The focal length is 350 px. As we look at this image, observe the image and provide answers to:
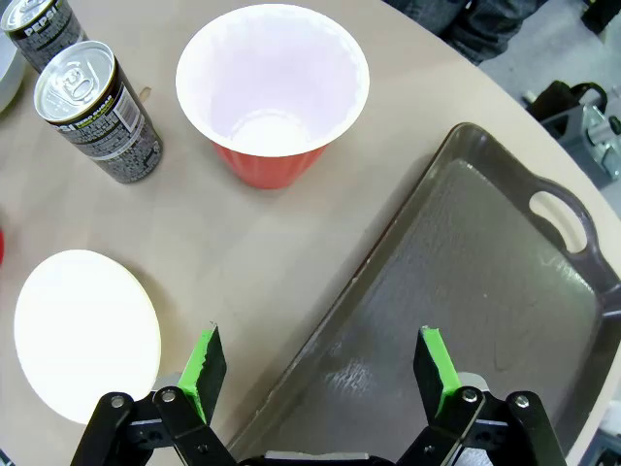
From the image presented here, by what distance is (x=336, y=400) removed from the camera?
0.238 m

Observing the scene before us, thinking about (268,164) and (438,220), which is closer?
(268,164)

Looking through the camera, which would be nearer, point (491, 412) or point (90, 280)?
point (491, 412)

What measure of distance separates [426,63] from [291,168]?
20.7cm

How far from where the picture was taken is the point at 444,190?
276mm

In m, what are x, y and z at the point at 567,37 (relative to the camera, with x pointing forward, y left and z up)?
(1.098, -1.133, 0.912)

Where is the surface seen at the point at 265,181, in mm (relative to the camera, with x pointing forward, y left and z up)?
(222, 32, 38)

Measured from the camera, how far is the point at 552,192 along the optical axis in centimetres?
26.5

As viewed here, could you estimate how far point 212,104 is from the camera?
0.663 feet

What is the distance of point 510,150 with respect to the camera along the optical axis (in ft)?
0.973

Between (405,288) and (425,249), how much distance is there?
3.5 centimetres

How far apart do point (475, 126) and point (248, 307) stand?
229 millimetres

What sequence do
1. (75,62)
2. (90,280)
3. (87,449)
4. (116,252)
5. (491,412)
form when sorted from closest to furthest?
(87,449) → (491,412) → (75,62) → (90,280) → (116,252)

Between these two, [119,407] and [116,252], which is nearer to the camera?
[119,407]

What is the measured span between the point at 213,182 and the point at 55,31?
164 millimetres

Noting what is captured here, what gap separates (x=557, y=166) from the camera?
0.994ft

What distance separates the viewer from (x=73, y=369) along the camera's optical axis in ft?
0.589

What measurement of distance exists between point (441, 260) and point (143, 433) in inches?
9.41

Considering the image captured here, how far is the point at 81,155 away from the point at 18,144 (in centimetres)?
8.4

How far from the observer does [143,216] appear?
0.802 ft

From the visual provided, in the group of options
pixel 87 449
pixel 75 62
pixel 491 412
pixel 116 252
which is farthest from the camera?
pixel 116 252

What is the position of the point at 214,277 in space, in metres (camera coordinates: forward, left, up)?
(0.245, 0.072, -0.026)

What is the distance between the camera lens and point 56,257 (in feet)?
0.601
